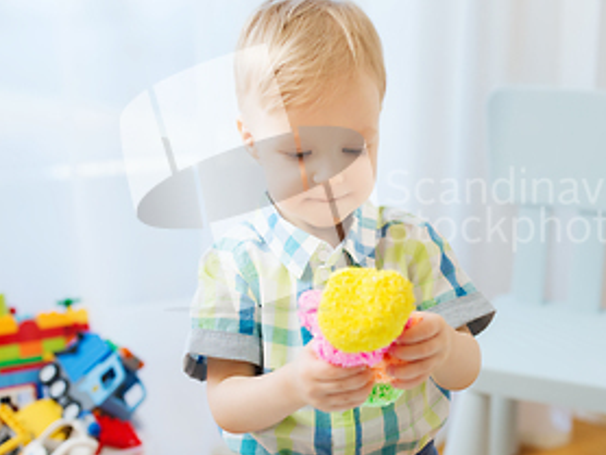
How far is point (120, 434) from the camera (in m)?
1.067
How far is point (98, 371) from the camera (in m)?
1.105
